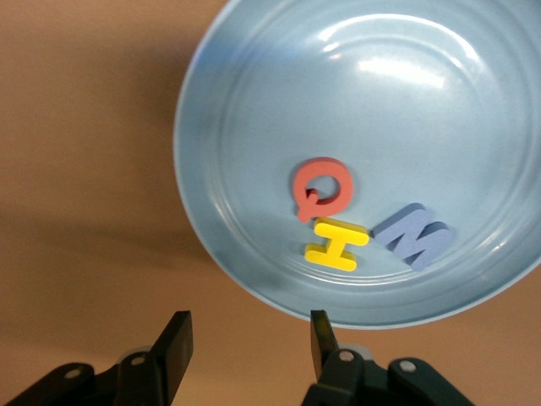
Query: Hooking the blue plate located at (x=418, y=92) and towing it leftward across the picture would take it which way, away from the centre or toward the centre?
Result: Toward the centre.
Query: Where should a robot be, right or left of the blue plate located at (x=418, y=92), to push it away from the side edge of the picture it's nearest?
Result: Right.
